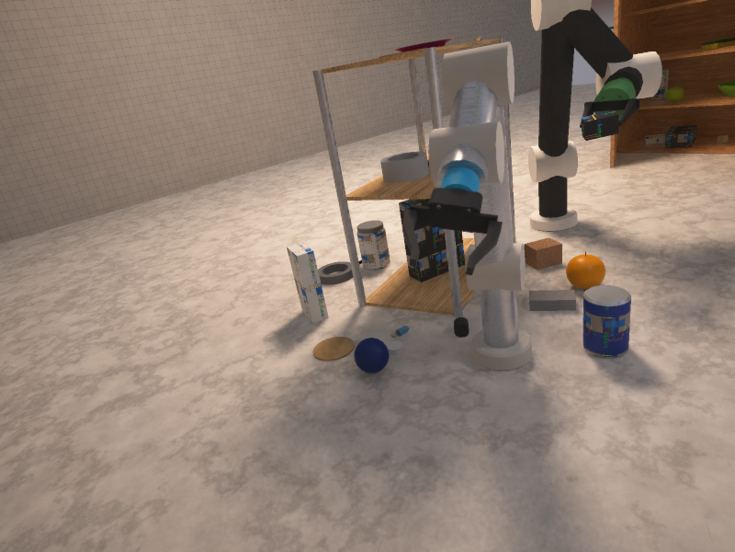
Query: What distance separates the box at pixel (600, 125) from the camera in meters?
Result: about 1.000m
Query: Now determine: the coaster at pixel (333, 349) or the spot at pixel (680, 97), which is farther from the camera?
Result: the spot at pixel (680, 97)
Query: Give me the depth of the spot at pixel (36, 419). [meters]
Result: about 0.972m
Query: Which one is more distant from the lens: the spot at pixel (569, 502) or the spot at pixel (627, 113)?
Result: the spot at pixel (627, 113)
